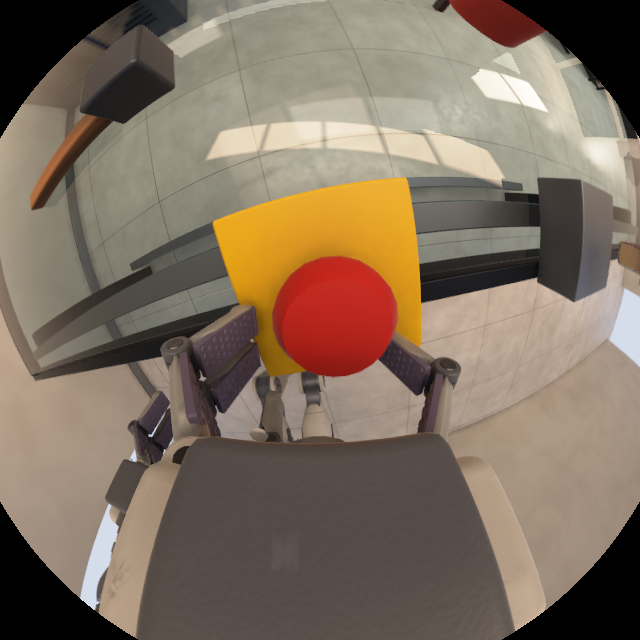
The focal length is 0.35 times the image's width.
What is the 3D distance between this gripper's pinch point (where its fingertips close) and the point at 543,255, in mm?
259

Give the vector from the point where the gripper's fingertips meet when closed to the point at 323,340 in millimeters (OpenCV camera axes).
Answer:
(4, -5, -53)

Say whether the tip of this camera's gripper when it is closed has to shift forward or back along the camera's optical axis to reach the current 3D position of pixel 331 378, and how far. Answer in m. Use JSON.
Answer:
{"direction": "forward", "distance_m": 1.139}

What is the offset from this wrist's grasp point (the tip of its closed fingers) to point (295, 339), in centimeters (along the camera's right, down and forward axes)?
(-0.6, -0.6, -5.3)

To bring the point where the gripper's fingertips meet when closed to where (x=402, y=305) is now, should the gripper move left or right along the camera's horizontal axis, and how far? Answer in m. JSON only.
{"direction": "right", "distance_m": 0.053}

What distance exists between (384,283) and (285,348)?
43 mm

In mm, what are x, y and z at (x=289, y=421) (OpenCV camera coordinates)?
(-217, 721, 1453)

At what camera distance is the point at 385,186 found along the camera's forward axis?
9.8cm

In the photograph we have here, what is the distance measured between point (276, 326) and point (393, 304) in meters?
0.04

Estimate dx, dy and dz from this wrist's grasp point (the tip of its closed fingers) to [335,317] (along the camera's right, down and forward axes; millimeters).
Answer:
(8, -13, -57)

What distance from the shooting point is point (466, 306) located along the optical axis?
1079 mm

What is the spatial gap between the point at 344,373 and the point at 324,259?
0.04 m

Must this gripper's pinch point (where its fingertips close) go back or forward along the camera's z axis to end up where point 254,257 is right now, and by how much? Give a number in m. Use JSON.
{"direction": "back", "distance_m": 0.018}

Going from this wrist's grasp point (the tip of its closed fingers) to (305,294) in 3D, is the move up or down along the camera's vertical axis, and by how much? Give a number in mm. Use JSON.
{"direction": "up", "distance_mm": 21}

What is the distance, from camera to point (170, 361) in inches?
3.05

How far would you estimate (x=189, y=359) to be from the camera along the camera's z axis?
8.1 cm

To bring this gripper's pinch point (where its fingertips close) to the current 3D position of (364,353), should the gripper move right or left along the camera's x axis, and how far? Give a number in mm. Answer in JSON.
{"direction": "right", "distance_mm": 20}

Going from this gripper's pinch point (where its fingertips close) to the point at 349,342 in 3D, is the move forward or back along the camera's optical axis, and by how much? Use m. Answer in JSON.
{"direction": "back", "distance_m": 0.052}

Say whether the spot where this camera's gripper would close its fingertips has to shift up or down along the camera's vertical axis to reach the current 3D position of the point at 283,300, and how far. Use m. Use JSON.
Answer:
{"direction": "up", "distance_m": 0.019}

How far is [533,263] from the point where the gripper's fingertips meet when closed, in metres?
0.25
